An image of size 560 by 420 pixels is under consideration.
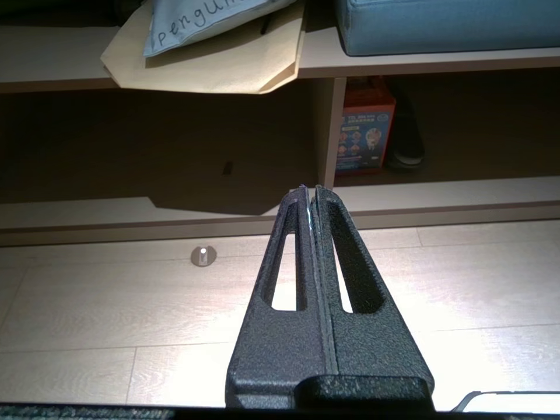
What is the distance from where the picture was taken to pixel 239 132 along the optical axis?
3.340 ft

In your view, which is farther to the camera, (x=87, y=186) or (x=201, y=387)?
(x=87, y=186)

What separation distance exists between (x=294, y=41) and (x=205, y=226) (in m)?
0.45

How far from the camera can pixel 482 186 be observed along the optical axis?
34.43 inches

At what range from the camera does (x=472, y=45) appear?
1.920ft

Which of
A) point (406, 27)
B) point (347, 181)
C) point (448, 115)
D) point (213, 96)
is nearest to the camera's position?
point (406, 27)

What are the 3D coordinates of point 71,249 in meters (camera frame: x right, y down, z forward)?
(-0.494, 0.094, 0.890)

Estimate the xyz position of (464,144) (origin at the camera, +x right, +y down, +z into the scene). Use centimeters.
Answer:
(46.5, -16.4, 95.8)

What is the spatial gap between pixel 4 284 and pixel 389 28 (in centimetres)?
93.5

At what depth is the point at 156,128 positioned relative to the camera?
3.414 ft

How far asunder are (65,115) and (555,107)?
137.2 centimetres

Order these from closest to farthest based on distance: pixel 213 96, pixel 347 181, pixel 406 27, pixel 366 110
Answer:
pixel 406 27 → pixel 366 110 → pixel 347 181 → pixel 213 96

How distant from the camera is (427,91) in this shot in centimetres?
109.8

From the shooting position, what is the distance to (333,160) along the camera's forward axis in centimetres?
73.0

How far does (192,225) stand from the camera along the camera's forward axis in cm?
85.7

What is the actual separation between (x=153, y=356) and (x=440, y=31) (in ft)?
2.46

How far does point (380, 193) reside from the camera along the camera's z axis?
87.3 cm

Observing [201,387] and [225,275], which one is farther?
[225,275]

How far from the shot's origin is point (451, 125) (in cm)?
100.6

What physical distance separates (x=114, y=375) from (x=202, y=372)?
0.548 ft

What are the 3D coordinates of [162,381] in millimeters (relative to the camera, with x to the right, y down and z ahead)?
(-220, 320, 701)

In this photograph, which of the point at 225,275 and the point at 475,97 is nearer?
the point at 225,275

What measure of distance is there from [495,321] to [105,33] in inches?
35.97
